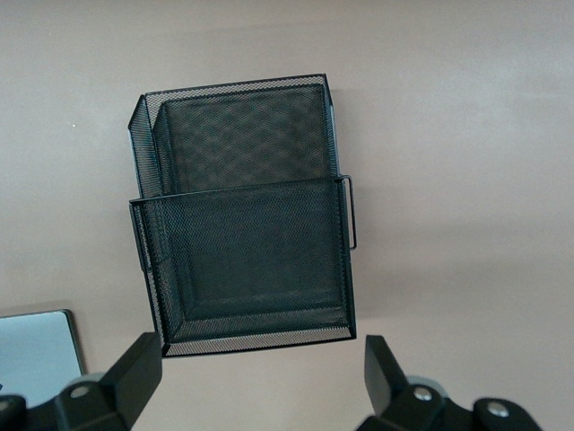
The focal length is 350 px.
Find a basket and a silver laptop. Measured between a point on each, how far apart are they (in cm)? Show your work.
Basket: at (228, 273), depth ≈ 56.4 cm
Silver laptop: at (40, 361), depth ≈ 58.9 cm
Difference in the image plane ≈ 36.2 cm
Depth difference = 58.9 - 56.4 = 2.5 cm
Total distance = √(difference in the image plane² + depth difference²) = √(36.2² + 2.5²) = 36.3 cm
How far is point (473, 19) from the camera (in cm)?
50.3
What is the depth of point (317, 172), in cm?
54.0
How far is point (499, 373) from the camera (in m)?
0.596
